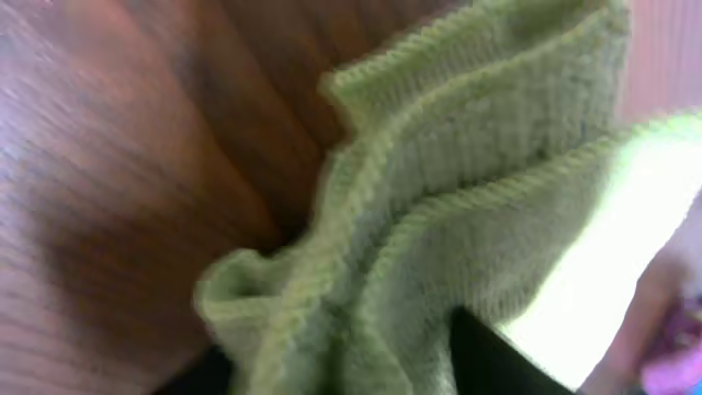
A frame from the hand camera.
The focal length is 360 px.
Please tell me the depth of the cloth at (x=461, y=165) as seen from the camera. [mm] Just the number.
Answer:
76
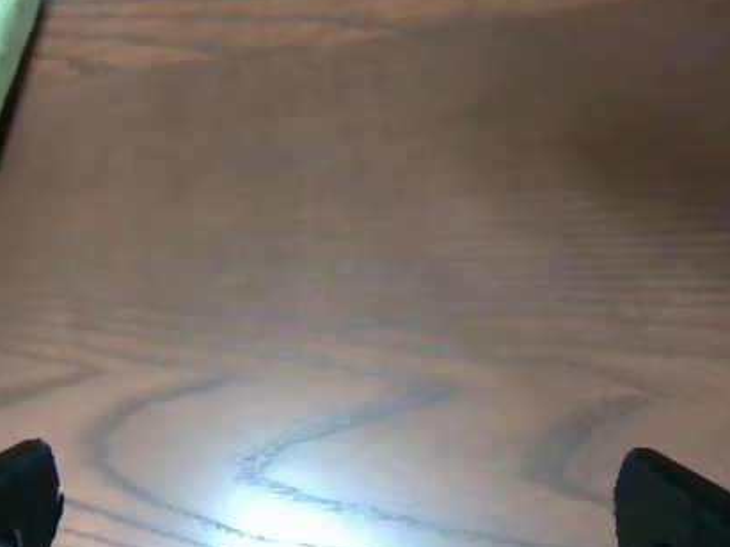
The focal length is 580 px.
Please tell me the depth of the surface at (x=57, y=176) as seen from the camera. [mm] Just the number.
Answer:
340
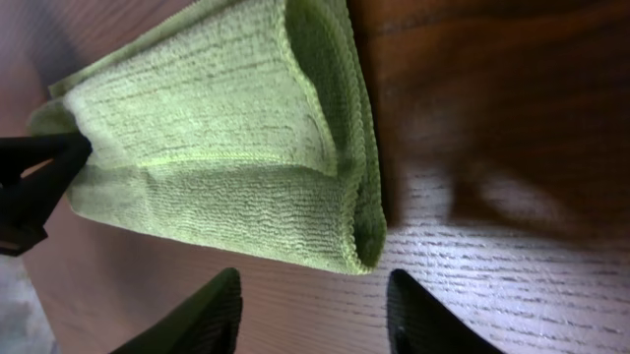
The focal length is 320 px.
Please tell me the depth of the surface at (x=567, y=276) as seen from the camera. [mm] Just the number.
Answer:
91
